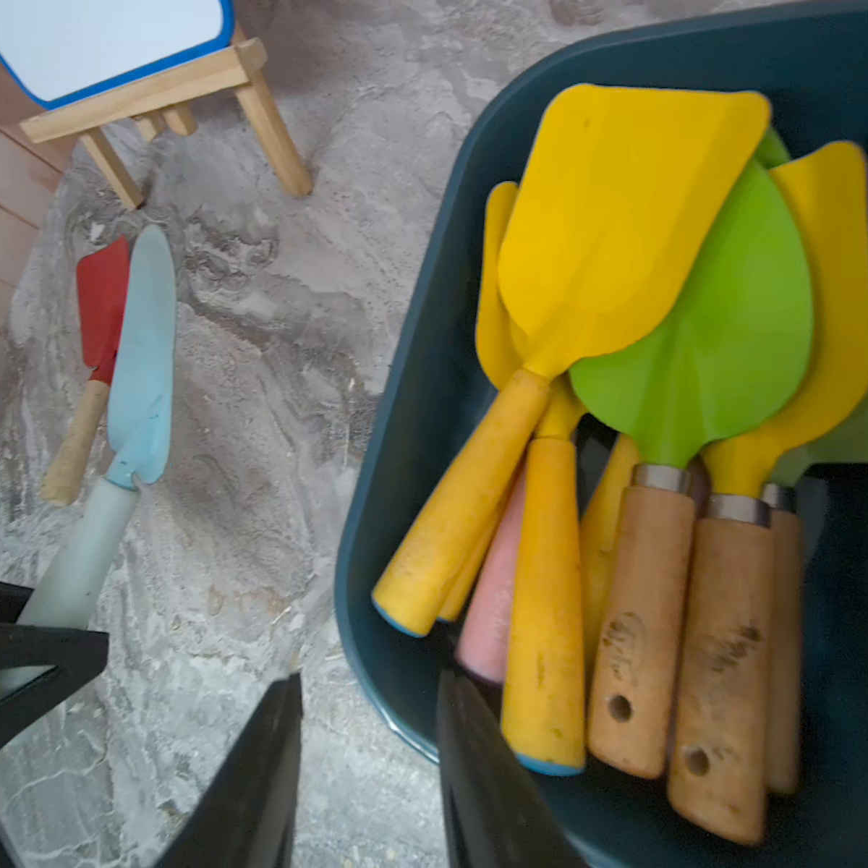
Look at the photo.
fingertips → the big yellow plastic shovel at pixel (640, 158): 18.2 centimetres
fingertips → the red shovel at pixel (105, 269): 40.5 centimetres
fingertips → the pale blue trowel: 15.5 centimetres
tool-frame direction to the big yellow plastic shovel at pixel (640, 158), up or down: up
